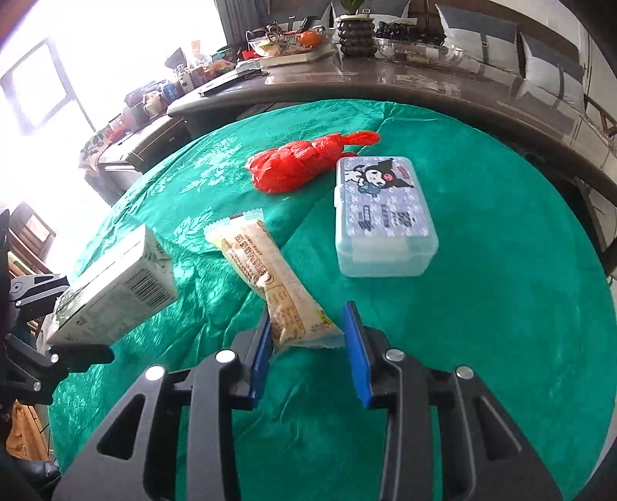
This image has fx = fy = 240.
Question: Out of pixel (445, 126) and pixel (457, 208), which is closer in?
Answer: Of pixel (445, 126) and pixel (457, 208), the camera is closer to pixel (457, 208).

Question: Not the pixel distance, the real one: how far is pixel (149, 212) from pixel (445, 126)? (Unit: cm)
Answer: The distance from pixel (149, 212) to pixel (445, 126) is 38.2 cm.

Question: depth check: pixel (267, 178) vs pixel (363, 369), which is farther
Answer: Of pixel (267, 178) and pixel (363, 369), the one with the larger depth is pixel (267, 178).

Question: Judging from the image, how far is pixel (363, 369) from pixel (457, 208)? (Unit: cm)
Answer: The straight-line distance between pixel (363, 369) and pixel (457, 208) is 15.7 cm.

Question: distance camera pixel (467, 117)
(Unit: cm)
Answer: Pixel (467, 117) appears at a camera distance of 23.3 cm.

Question: Estimate how far from the lens pixel (149, 212) is. (Unit: cm)
Answer: Looking through the camera, pixel (149, 212) is about 23.1 cm away.

Question: How far apart, point to point, are pixel (195, 197) and pixel (267, 178)? (Unit: cm)
Answer: Measured in 3D, the distance from pixel (195, 197) to pixel (267, 178) is 9.4 cm.

